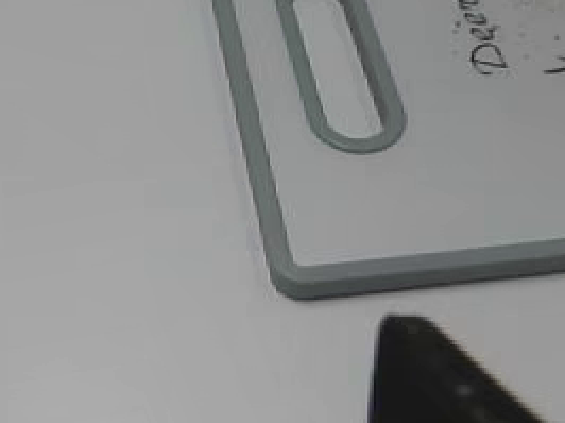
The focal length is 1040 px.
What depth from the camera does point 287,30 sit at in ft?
1.513

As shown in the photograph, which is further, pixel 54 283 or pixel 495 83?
pixel 495 83

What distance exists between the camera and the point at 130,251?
1.309 ft

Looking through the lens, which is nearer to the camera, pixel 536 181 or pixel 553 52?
pixel 536 181

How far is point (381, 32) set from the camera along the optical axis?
0.464 m

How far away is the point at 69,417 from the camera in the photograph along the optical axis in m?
0.360

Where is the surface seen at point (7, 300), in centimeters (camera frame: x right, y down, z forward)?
(-10.2, 3.4, 38.3)

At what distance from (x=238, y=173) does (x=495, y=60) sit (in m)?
0.124

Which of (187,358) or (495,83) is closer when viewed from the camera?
(187,358)

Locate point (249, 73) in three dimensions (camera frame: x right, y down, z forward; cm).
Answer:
(-1.4, -5.9, 44.7)

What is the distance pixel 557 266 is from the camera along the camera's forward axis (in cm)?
40.8

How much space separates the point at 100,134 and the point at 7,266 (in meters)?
0.072

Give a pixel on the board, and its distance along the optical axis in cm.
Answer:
[423,260], 39.8 cm

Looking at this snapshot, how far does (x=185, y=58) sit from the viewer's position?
18.02 inches

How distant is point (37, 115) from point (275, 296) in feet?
0.427

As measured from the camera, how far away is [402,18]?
0.470 meters

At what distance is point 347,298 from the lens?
0.395 metres

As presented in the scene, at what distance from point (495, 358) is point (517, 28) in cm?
15.9
